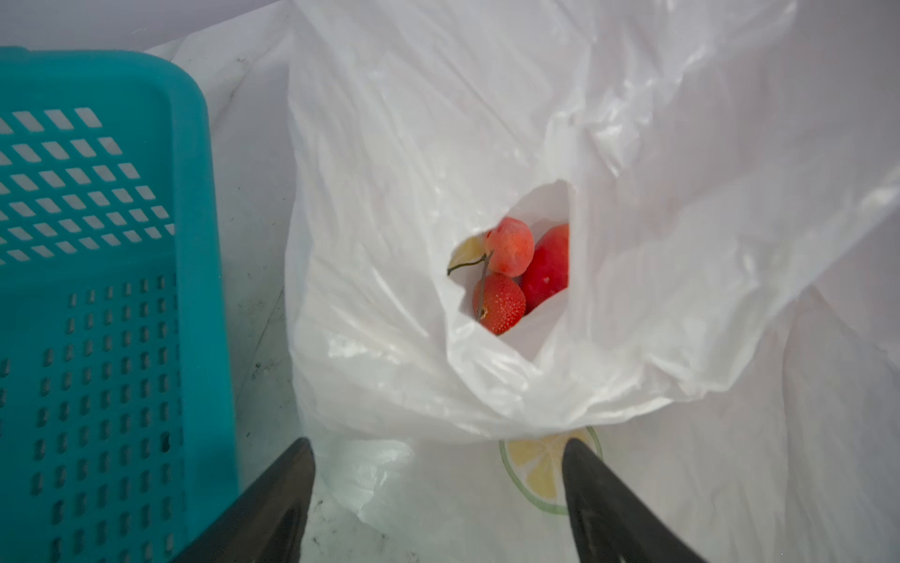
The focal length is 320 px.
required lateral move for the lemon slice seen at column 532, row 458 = right
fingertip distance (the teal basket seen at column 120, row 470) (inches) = 7
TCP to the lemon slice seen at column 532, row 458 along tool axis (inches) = 3
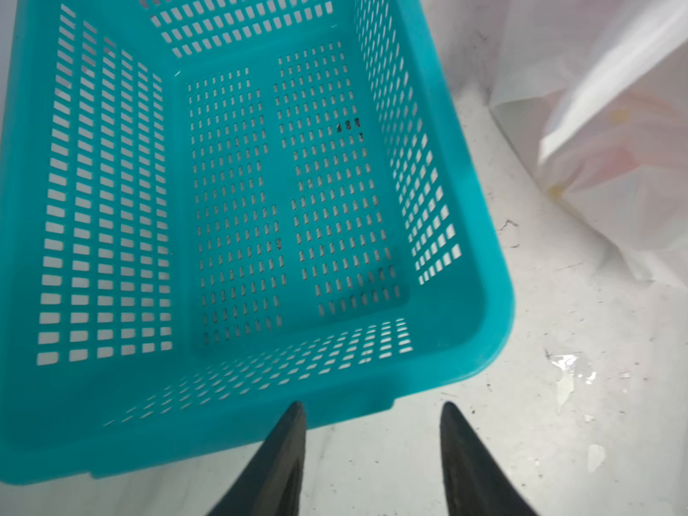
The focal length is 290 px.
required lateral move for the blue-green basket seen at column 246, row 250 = left
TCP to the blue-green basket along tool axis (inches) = 7
